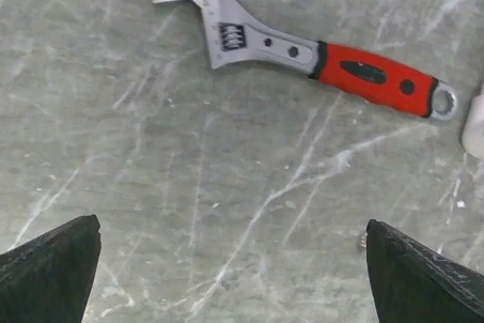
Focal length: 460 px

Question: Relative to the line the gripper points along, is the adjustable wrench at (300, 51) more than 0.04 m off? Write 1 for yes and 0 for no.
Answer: 1

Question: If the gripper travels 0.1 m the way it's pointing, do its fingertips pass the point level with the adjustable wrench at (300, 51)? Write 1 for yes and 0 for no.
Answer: 0

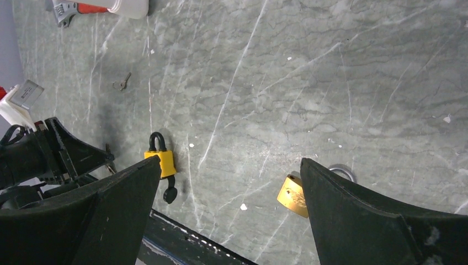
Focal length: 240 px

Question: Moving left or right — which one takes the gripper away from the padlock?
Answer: Right

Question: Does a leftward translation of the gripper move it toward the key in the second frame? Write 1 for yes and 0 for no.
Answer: 1

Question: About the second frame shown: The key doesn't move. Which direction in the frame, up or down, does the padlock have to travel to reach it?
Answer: Up

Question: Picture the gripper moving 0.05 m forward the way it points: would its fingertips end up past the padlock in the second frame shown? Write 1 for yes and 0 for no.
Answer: 0

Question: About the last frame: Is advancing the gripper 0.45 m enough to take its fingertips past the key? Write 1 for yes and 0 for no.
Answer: 1

